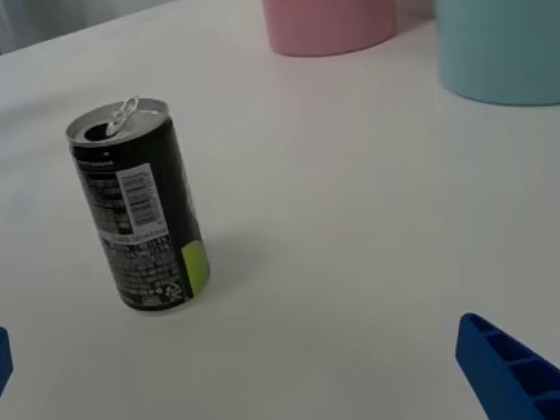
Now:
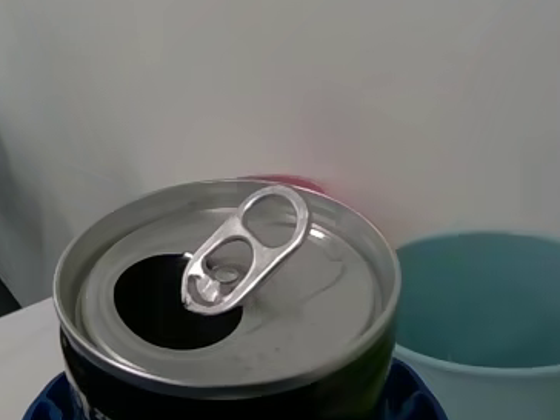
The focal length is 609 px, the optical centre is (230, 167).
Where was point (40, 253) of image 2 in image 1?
hidden
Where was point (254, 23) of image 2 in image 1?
out of view
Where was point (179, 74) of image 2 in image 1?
out of view
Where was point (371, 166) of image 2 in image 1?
out of view
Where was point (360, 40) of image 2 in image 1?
out of view
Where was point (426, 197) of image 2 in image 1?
out of view
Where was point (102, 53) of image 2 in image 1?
out of view
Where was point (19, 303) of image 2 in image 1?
hidden
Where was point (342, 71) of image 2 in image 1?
out of view
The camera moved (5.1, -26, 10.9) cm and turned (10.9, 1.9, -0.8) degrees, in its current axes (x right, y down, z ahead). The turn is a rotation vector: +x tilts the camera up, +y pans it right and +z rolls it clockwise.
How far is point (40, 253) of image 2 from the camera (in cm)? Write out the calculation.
Match in image 1: hidden, so can't triangulate
Estimated depth ≈ 181.4 cm
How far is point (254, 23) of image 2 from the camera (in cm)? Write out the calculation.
Match in image 1: out of view, so can't triangulate
Estimated depth ≈ 63.9 cm
